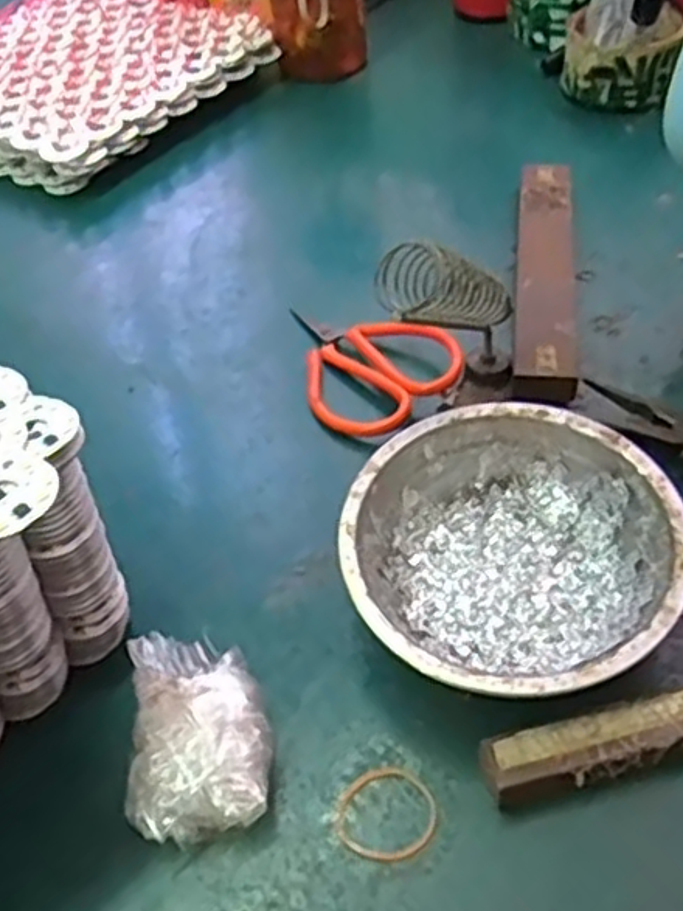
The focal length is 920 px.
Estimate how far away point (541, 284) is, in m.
0.492
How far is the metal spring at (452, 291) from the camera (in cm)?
40.0
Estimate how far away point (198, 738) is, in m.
0.306
